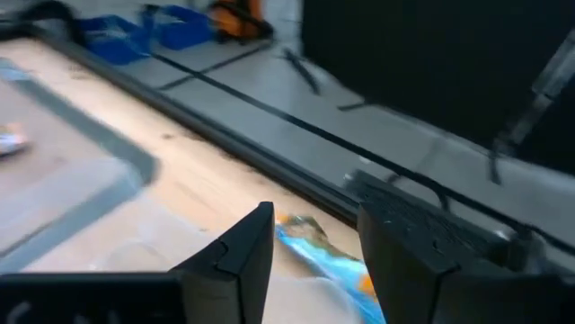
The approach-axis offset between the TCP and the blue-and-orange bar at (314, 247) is 0.105 meters.
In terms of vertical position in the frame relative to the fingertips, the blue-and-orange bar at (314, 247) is further down.
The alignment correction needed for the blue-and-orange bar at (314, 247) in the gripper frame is 0.010 meters right and 0.093 meters down.
